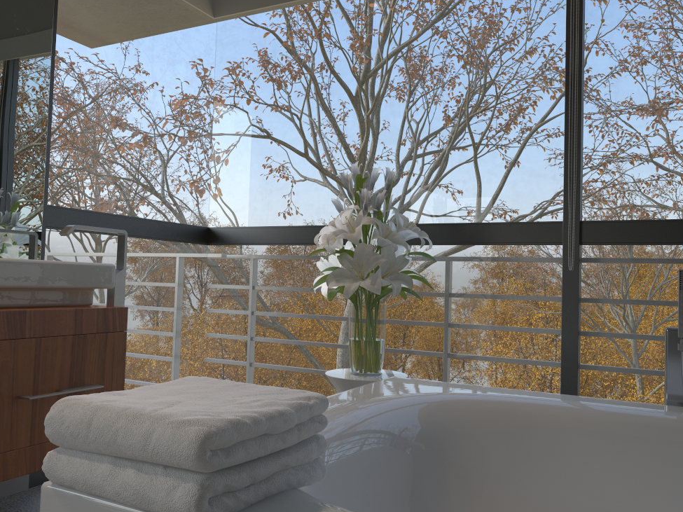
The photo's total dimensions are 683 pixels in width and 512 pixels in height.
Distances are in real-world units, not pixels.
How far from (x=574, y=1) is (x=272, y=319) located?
44.2ft

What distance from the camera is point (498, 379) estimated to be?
150ft

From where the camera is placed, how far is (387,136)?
506 centimetres

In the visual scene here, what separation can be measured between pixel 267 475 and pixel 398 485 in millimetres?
753

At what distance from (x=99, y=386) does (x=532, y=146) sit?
345cm

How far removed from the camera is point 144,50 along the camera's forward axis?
17.5ft

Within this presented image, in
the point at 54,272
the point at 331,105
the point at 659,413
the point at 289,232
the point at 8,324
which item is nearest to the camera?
the point at 659,413

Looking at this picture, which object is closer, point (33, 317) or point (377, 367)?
point (33, 317)

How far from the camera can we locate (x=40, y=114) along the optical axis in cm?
237

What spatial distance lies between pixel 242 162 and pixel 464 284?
2.52 m

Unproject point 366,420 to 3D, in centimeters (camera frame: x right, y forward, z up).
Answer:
(6, 154, -41)

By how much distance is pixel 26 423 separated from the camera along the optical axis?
182cm

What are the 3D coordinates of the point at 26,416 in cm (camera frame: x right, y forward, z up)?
(-92, 182, -47)

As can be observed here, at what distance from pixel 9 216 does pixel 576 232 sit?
212cm

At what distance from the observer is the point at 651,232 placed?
7.49 feet

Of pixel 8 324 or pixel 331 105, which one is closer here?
pixel 8 324

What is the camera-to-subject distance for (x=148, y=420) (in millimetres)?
821

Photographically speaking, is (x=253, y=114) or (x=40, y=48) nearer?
(x=40, y=48)

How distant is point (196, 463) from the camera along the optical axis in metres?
0.77

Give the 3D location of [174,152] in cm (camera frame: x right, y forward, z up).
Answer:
(-401, 1498, 250)

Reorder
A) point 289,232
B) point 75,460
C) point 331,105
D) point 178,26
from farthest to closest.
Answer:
1. point 178,26
2. point 331,105
3. point 289,232
4. point 75,460

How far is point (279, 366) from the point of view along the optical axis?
742 cm

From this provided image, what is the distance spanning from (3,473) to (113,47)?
428 centimetres
